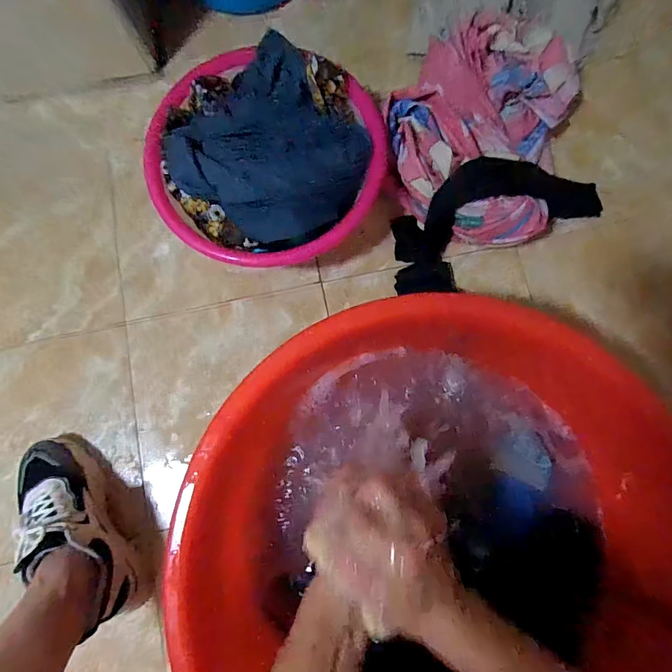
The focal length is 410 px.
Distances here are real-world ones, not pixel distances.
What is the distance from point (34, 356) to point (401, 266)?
0.544m

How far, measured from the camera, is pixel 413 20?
674 mm

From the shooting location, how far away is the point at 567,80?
1.965 feet

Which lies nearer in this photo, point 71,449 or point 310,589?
point 310,589

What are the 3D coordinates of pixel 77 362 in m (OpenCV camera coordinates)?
(-0.368, 0.038, 0.587)

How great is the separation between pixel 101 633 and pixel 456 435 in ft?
1.703

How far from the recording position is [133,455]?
57.3 centimetres

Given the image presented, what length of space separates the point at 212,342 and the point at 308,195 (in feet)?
0.809

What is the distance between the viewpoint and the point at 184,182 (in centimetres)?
53.2

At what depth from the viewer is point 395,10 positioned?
685 mm

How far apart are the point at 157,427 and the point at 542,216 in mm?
600

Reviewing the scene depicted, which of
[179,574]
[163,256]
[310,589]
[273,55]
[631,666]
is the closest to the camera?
[310,589]

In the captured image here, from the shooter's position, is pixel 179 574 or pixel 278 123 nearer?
pixel 179 574

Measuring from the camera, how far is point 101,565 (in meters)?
0.465

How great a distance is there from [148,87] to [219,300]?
387mm

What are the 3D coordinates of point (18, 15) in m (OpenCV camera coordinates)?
(-0.455, -0.460, 0.590)

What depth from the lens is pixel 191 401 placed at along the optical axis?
57.7 cm

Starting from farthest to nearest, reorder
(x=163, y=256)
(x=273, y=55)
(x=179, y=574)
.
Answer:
1. (x=163, y=256)
2. (x=273, y=55)
3. (x=179, y=574)

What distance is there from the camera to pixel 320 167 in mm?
522

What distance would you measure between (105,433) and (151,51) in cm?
61.1

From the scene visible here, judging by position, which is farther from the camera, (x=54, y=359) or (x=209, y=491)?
(x=54, y=359)

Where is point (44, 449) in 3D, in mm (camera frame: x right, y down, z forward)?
(-373, 145, 527)

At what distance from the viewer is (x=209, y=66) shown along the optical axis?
55.3 centimetres
